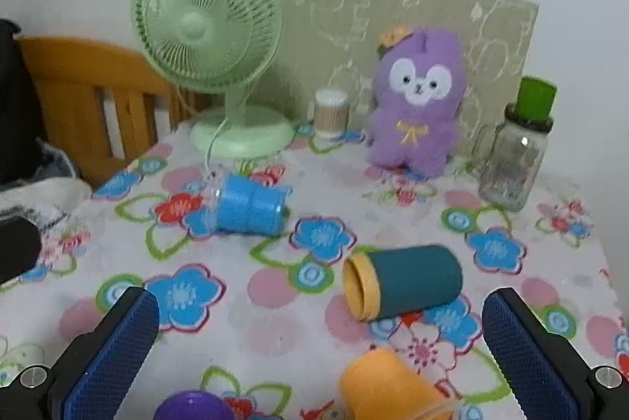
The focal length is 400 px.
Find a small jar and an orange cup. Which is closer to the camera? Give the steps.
Small jar: at (331, 111), depth ≈ 65.4 cm
Orange cup: at (398, 404), depth ≈ 23.3 cm
Compare the depths: 23.3 < 65.4
Closer: orange cup
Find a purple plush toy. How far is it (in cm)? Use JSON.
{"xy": [417, 105], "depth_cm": 55.2}
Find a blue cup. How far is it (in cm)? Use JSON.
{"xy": [252, 203], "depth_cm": 43.1}
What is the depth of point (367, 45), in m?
0.628
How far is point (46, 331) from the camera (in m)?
0.307
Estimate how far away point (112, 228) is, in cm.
44.6
